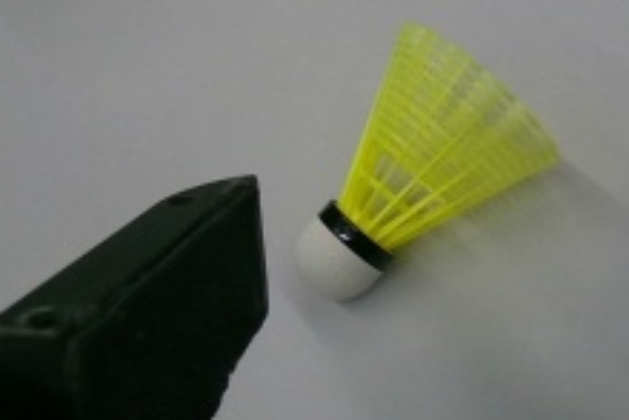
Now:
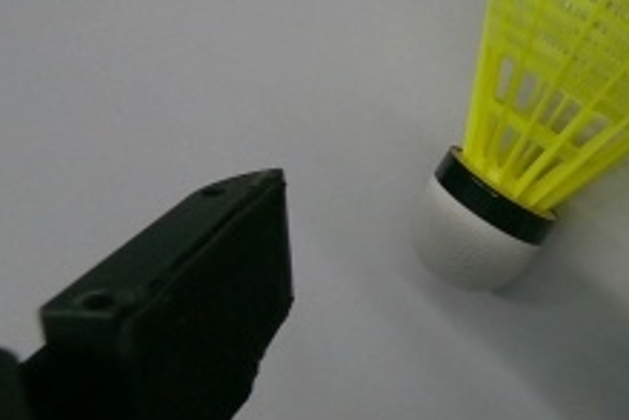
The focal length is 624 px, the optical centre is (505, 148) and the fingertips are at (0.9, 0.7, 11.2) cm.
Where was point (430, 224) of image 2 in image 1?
[309, 247]
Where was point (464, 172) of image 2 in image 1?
[337, 213]
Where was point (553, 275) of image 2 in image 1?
[389, 299]
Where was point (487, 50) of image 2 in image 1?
[366, 136]
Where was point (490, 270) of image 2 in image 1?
[347, 283]
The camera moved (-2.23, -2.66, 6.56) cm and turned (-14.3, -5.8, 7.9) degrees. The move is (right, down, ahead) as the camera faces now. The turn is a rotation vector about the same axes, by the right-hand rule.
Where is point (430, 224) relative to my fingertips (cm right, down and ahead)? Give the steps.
Same point in image 1: (309, 247)
Lens distortion: small
Without the rotation = (309, 247) rotated by (14.3, 5.8, -7.9) degrees = (383, 111)
Shift in y = 111 - 224 = -113 px
Pixels from centre = 111 - 148 = -37 px
Depth = (focal length * move down - pixels from centre * move ahead) / shift = (624 * (-2.66) - (-37) * 6.56) / (-113) = (-1659.84 - (-242.72)) / (-113) = -1417.12 / (-113) = 12.5 cm
Right of the camera = (x - centre x) * depth / focal length = (430 - 505) * 12.5 / 624 = -1.5 cm
Down from the camera = (y - centre y) * depth / focal length = (224 - 148) * 12.5 / 624 = 1.5 cm
From the fingertips = (right, down, depth) - fingertips = (-1.5, 1.5, 12.5) - (0.9, 0.7, 11.2) = (-2.4, 0.8, 1.3) cm
Between the fingers? maybe
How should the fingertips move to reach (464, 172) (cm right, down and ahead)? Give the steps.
Same point in image 1: (337, 213)
Lens distortion: small
Without the rotation = (337, 213) rotated by (14.3, 5.8, -7.9) degrees = (403, 75)
Shift in y = 75 - 172 = -97 px
Pixels from centre = 75 - 148 = -73 px
Depth = (focal length * move down - pixels from centre * move ahead) / shift = (624 * (-2.66) - (-73) * 6.56) / (-97) = (-1659.84 - (-478.88)) / (-97) = -1180.96 / (-97) = 12.2 cm
Right of the camera = (x - centre x) * depth / focal length = (464 - 505) * 12.2 / 624 = -0.8 cm
Down from the camera = (y - centre y) * depth / focal length = (172 - 148) * 12.2 / 624 = 0.5 cm
From the fingertips = (right, down, depth) - fingertips = (-0.8, 0.5, 12.2) - (0.9, 0.7, 11.2) = (-1.7, -0.2, 1.0) cm
Between the fingers? maybe
